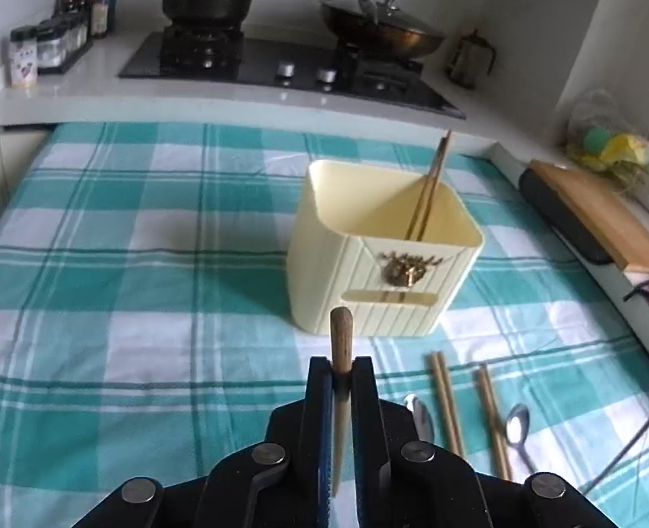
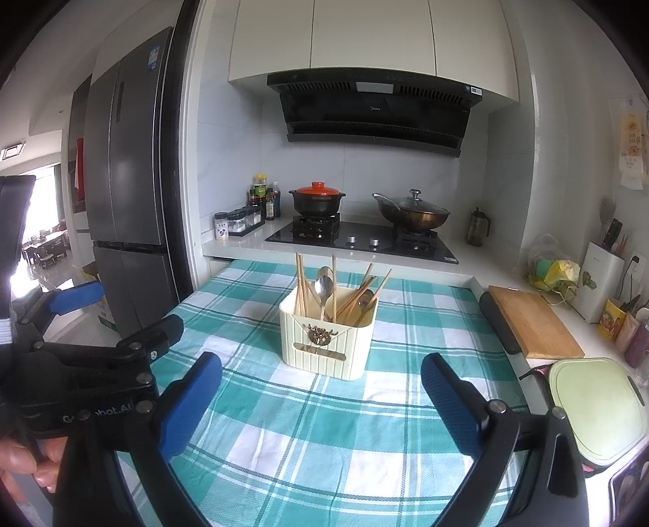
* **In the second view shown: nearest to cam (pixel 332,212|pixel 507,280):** Pixel 507,280.
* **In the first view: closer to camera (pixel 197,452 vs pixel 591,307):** Pixel 197,452.
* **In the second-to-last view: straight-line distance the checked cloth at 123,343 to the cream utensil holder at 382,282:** 9.5 inches.
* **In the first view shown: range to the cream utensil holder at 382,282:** 14.6 inches.
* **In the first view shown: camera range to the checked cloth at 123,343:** 13.7 inches.
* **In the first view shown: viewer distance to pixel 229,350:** 14.7 inches.
